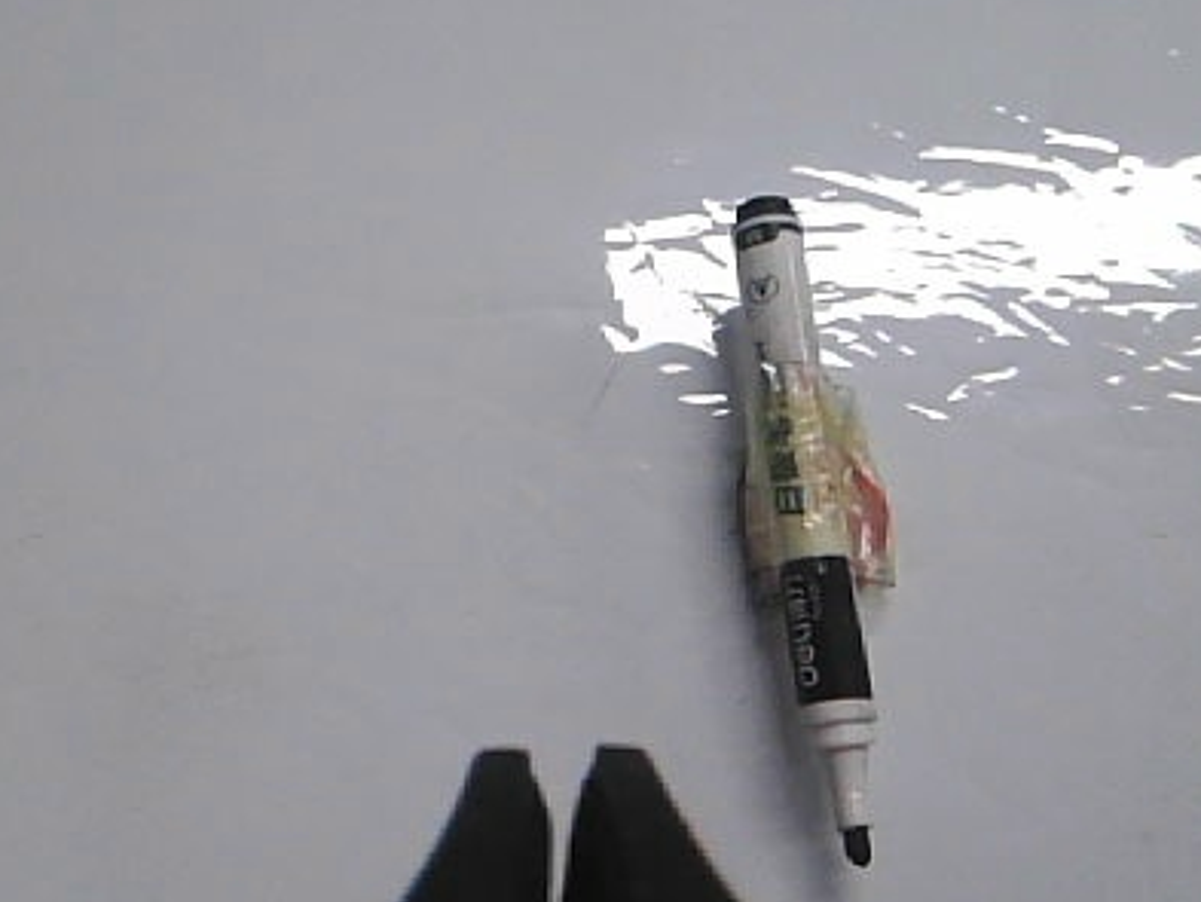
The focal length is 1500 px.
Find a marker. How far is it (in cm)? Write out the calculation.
Pixel: (796, 466)
Opposite edges: (751, 201), (855, 862)
Size in the image = sqrt((855 - 751)^2 + (862 - 201)^2) = 669 px
Physical size ≈ 13.8 cm
Depth = focal length * physical size / size in the image = 1500 * 13.8 / 669 = 30.9 cm
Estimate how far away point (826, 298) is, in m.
0.34
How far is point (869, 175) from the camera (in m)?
0.35
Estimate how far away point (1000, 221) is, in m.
0.35
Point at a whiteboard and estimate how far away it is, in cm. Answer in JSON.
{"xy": [160, 191], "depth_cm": 35.7}
